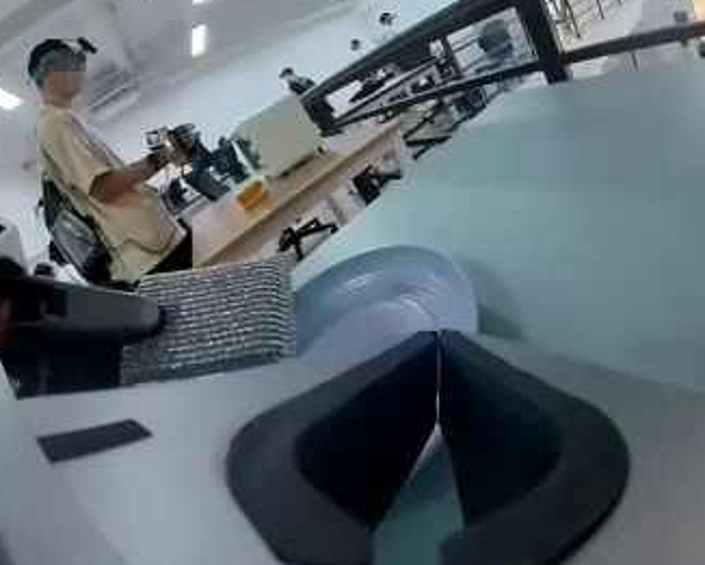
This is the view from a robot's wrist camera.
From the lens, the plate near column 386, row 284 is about 33.5 centimeters away.
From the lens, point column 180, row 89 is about 477.7 centimeters away.
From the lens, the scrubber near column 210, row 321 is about 24.7 centimeters away.
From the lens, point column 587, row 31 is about 275.7 centimeters away.
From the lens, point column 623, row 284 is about 18.5 centimeters away.
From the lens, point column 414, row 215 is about 43.8 centimeters away.
